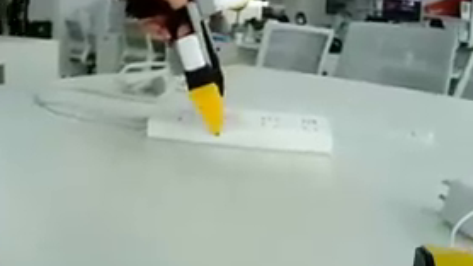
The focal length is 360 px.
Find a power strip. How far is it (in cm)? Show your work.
Location: (249, 130)
Edge pixels: (149, 121), (332, 136)
Size in pixels = √((332 - 149)² + (136 - 121)²) = 184 px
Physical size ≈ 20.7 cm
Depth = focal length · physical size / size in pixels = 360 · 20.7 / 184 = 40.5 cm
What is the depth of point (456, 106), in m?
0.71
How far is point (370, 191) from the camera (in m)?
0.28
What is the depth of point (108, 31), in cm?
411.6
